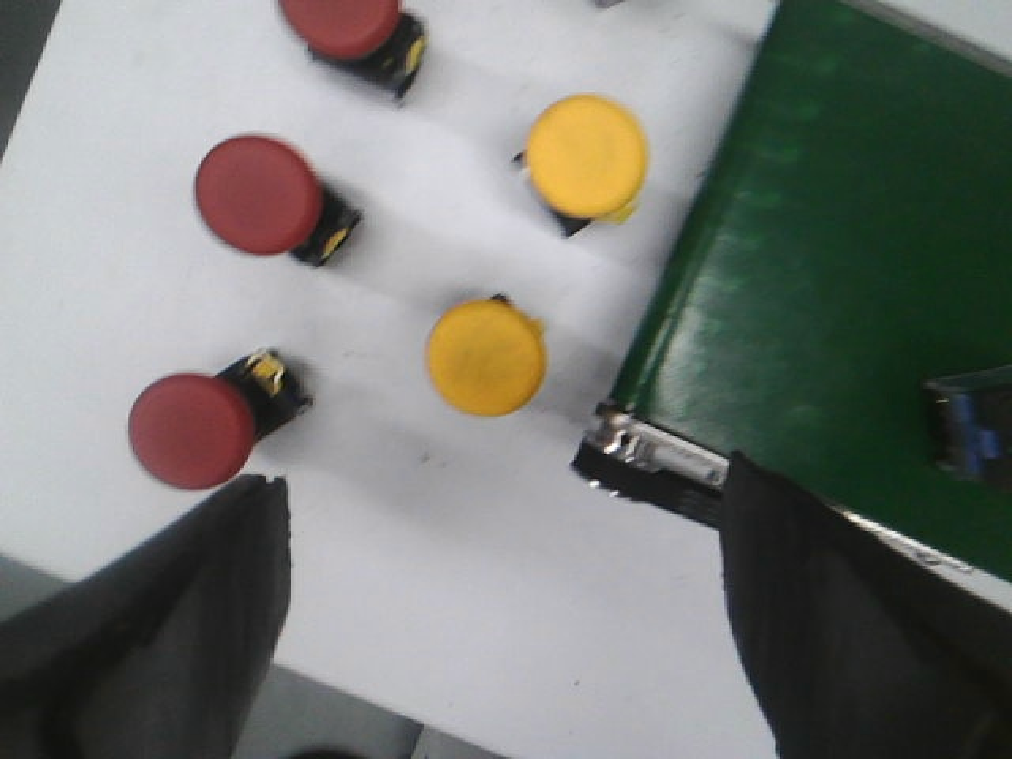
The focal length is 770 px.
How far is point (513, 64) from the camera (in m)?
0.310
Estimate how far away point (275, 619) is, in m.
0.109
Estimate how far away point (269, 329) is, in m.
0.315
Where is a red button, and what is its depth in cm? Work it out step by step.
Pixel: (192, 419)
Edge pixels: (128, 430), (253, 430)
Apparent span = 253 - 128 = 125 px
Real span ~ 3.8 cm
Depth = focal length * real span / apparent span = 770 * 3.8 / 125 = 23.4 cm
